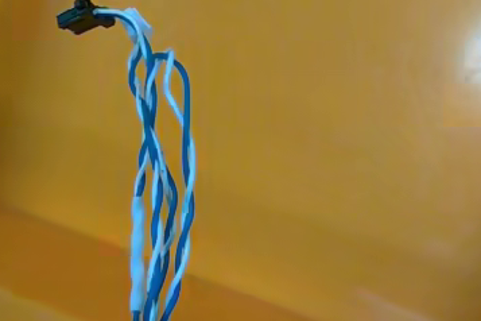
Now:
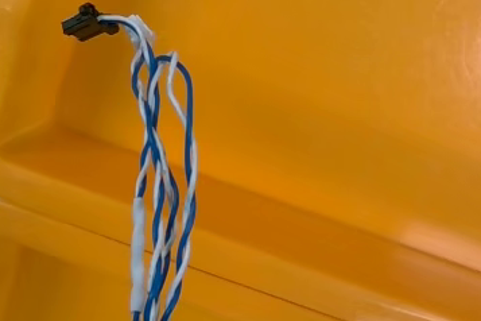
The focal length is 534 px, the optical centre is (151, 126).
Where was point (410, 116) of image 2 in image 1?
[288, 188]
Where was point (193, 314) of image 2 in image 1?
out of view
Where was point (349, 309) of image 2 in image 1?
out of view
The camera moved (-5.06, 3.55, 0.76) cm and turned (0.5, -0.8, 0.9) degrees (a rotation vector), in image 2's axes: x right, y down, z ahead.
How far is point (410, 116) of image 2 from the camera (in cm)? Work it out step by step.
Same point in image 1: (288, 188)
Lens distortion: small
Without the rotation = (288, 188) rotated by (-0.5, 0.8, -0.9) degrees = (297, 191)
Parallax in x = 297 - 410 = -113 px
Pixels from centre = 297 - 151 = 146 px
Depth = (focal length * move right - pixels from centre * move ahead) / parallax = (534 * (-5.06) - 146 * 0.76) / (-113) = (-2702.04 - 110.96) / (-113) = -2813 / (-113) = 24.9 cm
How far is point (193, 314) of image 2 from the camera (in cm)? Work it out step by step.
Same point in image 1: out of view, so can't triangulate
Estimated depth ~ 27.4 cm
